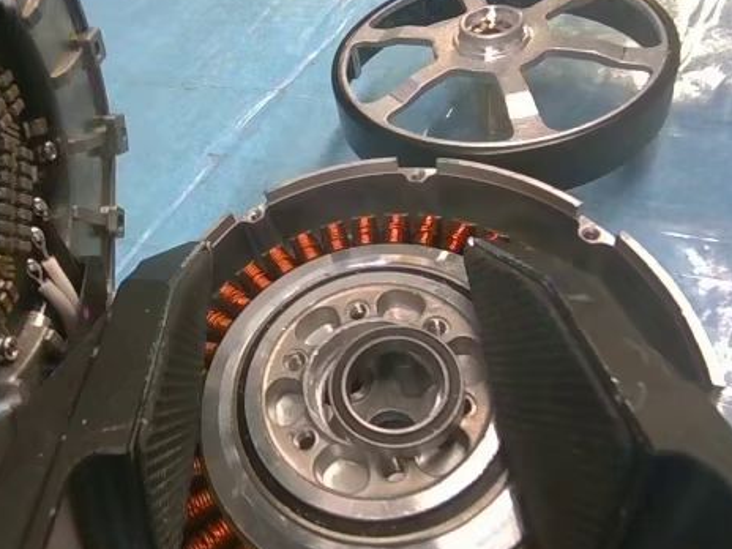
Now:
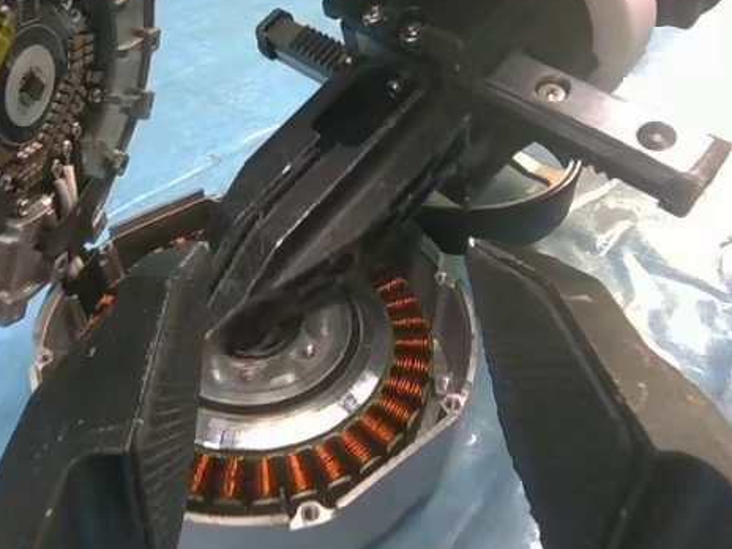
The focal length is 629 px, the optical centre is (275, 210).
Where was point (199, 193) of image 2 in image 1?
[228, 217]
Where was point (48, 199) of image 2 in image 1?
[39, 317]
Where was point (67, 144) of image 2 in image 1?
[35, 232]
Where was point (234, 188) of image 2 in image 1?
[277, 210]
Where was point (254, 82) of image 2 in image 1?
[224, 51]
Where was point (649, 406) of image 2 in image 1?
on the gripper
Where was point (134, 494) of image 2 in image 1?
on the gripper
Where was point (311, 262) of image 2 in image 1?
moved
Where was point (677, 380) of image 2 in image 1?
on the gripper
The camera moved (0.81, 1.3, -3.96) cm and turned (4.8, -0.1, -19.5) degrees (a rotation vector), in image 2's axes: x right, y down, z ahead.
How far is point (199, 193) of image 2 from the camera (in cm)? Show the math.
In image 1: (228, 217)
Lens distortion: small
Without the rotation = (228, 217) rotated by (-4.8, 0.1, 19.5) degrees = (220, 253)
Parallax in y = 253 − 193 = 60 px
Pixels from centre = 253 − 210 = 43 px
Depth = (focal length × move down − pixels from centre × move ahead) ÷ parallax = (629 × 1.3 − 43 × (-3.96)) ÷ 60 = (817.7 − (-170.28)) ÷ 60 = 987.98 ÷ 60 = 16.5 cm
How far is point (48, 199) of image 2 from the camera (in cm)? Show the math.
In image 1: (39, 317)
Lens distortion: small
Without the rotation = (39, 317) rotated by (-4.8, 0.1, 19.5) degrees = (6, 284)
Parallax in y = 284 − 199 = 85 px
Pixels from centre = 284 − 210 = 74 px
Depth = (focal length × move down − pixels from centre × move ahead) ÷ parallax = (629 × 1.3 − 74 × (-3.96)) ÷ 85 = (817.7 − (-293.04)) ÷ 85 = 1110.74 ÷ 85 = 13.1 cm
